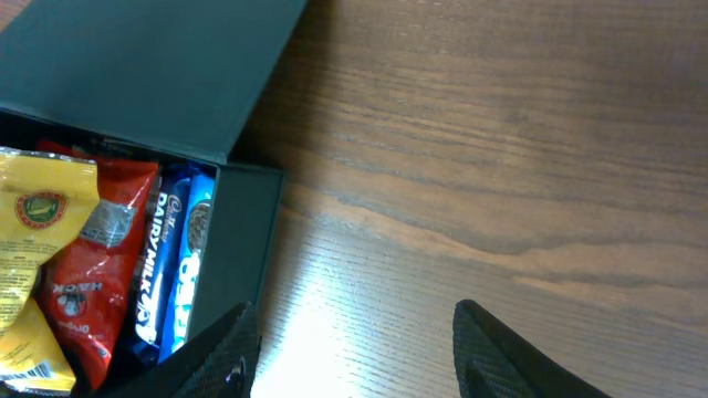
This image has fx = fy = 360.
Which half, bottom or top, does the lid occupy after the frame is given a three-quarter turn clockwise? Bottom
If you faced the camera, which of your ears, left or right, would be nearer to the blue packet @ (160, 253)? Right
